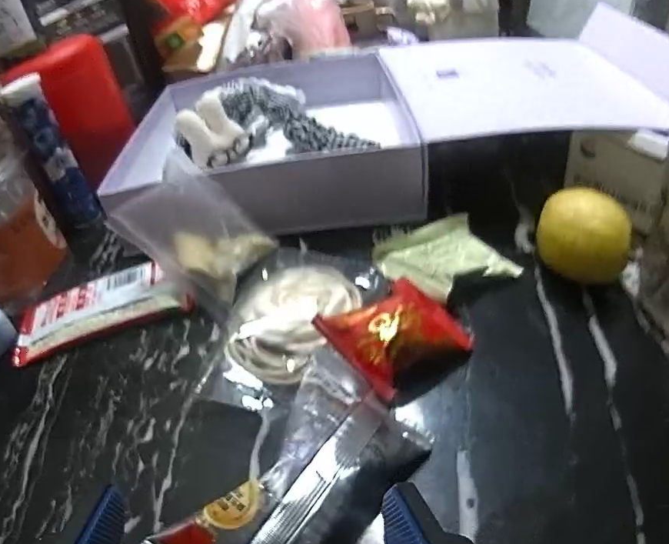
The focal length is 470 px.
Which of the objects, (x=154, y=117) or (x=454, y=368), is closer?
(x=454, y=368)

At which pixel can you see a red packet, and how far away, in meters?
[391,334], 0.210 meters

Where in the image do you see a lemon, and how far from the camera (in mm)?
(583,234), 237 mm

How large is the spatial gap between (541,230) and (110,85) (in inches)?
14.43

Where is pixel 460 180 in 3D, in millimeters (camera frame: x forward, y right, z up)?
(360, 99, 74)

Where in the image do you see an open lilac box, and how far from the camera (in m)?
[279,188], 0.304 m

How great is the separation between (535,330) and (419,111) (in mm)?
167

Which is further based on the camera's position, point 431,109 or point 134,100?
point 134,100

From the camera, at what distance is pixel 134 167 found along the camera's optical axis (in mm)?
361

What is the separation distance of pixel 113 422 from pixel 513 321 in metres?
0.23

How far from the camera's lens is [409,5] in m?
0.58

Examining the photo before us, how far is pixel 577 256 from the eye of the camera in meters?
0.24

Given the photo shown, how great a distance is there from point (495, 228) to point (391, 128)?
0.17 meters

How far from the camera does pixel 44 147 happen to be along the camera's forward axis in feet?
1.06

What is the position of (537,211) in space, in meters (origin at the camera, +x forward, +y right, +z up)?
(0.324, 0.149, 0.048)

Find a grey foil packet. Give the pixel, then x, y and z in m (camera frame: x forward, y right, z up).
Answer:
(264, 530), at (0.135, -0.021, -0.083)

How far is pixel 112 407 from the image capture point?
0.23m

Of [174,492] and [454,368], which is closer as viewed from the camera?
[174,492]

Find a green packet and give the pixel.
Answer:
(441,257)

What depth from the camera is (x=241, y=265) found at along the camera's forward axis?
0.28 m

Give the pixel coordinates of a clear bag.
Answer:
(208,238)

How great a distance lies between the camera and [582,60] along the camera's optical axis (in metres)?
0.37

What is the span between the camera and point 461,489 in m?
0.18
